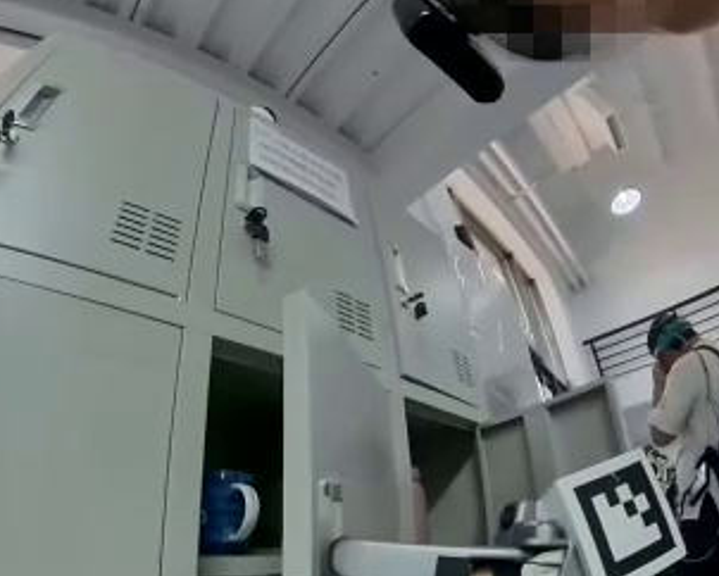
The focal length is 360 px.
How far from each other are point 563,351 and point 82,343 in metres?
6.816

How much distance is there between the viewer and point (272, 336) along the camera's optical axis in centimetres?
38.0

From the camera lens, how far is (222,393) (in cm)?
43.0

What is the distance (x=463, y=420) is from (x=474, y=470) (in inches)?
4.75

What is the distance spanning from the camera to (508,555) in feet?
0.492

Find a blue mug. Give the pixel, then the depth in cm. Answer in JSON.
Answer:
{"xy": [232, 510], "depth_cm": 29.8}

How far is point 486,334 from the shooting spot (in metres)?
0.933

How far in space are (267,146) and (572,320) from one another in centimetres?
732.6

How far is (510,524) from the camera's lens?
19.8cm

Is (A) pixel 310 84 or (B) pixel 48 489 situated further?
(A) pixel 310 84

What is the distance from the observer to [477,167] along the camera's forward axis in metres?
4.847

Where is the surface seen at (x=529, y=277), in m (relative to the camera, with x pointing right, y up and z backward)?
(3.004, 0.287, -6.597)

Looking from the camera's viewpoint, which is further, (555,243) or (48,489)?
(555,243)

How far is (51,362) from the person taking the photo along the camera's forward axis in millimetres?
202

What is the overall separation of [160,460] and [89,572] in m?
0.101

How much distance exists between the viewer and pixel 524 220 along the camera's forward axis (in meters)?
5.738

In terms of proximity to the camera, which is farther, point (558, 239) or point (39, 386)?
point (558, 239)

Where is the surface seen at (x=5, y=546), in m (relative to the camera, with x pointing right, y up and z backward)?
(-0.216, -0.148, -0.112)
